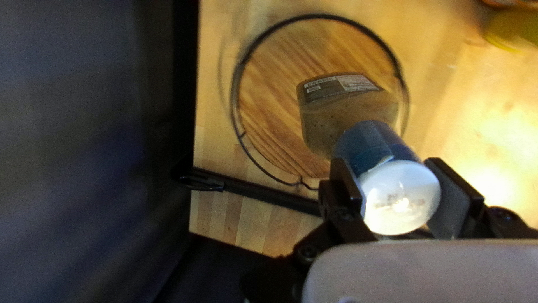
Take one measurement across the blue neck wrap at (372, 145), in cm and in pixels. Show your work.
Physical size ≈ 3.6 cm
Edge pixels: (332, 156), (399, 138)
Size in pixels = √((399 - 332)² + (156 - 138)²) = 69 px
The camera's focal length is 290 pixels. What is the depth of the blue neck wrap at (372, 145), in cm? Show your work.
Distance = focal length × physical size / size in pixels = 290 × 3.6 / 69 = 15.1 cm
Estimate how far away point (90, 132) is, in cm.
47.5
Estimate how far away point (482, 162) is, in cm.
42.5
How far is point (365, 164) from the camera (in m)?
0.14
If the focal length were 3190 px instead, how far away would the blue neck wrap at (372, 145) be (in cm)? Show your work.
Distance = focal length × physical size / size in pixels = 3190 × 3.6 / 69 = 166.4 cm
